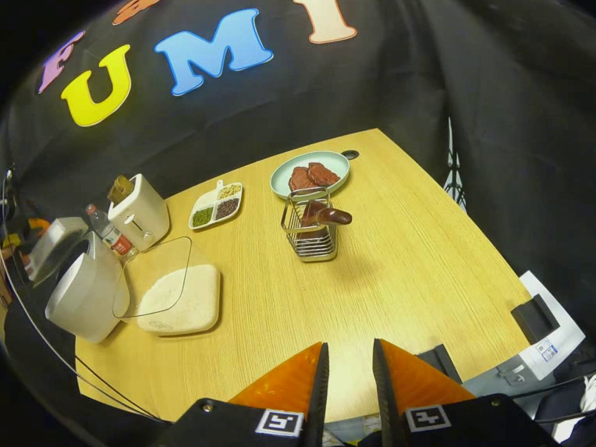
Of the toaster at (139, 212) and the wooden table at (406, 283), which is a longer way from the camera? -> the toaster
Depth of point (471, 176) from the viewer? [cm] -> about 66.1cm
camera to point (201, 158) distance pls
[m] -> about 0.799m
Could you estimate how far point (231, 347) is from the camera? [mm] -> about 339mm
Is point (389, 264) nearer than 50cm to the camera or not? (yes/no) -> yes
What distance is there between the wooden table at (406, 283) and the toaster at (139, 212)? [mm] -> about 620mm
